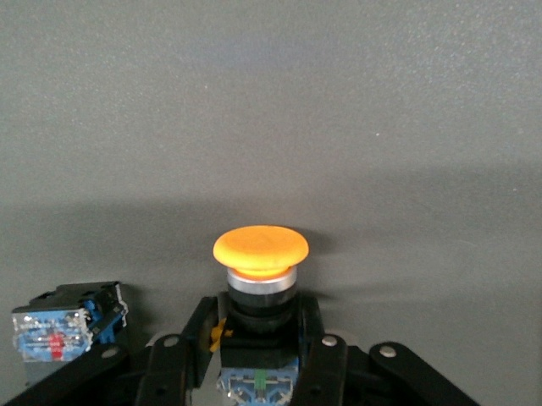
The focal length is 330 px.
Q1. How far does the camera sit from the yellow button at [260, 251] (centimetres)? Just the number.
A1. 13.2

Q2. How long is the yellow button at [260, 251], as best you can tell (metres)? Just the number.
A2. 0.039

